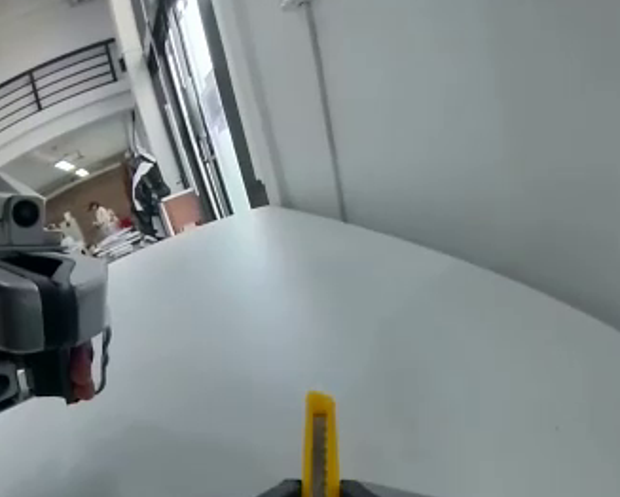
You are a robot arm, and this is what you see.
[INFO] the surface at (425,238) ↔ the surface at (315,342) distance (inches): 15.0
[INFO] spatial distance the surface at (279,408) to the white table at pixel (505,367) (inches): 6.0
